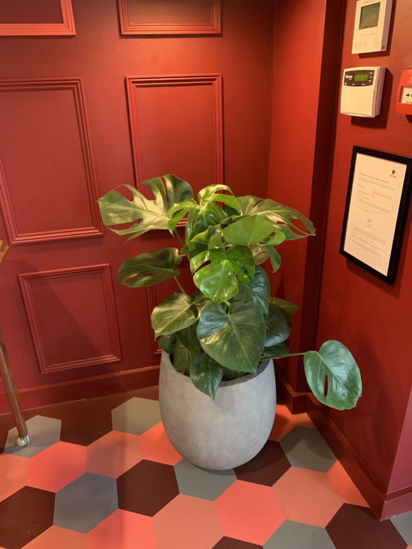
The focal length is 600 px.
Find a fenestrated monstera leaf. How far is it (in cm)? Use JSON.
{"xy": [143, 205], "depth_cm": 192.0}
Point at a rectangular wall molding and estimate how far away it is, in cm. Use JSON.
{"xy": [71, 317], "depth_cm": 240.1}
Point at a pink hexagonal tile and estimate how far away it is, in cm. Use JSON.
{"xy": [249, 512], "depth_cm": 202.0}
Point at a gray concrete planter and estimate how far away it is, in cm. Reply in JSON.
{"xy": [219, 416], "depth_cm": 197.7}
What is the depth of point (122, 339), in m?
2.505
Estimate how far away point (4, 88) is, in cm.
202.5
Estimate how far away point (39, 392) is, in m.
2.470
